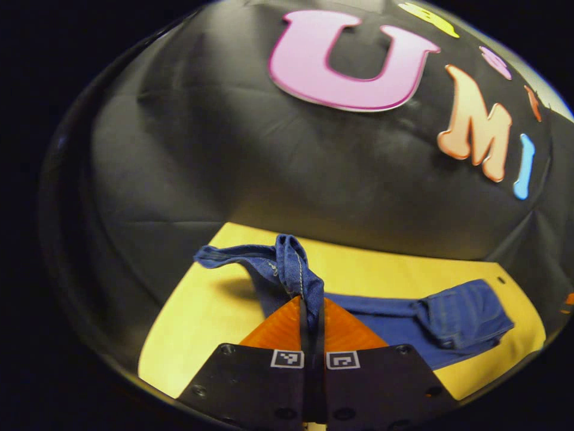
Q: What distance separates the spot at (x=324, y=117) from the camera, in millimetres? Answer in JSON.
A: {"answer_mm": 315}
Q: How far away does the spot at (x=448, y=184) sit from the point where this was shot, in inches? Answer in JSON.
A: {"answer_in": 13.4}
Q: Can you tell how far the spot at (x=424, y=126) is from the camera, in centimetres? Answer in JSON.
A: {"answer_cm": 28.2}
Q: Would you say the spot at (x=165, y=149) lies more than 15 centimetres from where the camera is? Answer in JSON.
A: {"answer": true}
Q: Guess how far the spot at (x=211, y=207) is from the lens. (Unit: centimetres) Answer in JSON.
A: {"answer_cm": 44.3}
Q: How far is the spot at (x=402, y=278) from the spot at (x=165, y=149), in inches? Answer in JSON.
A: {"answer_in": 26.7}
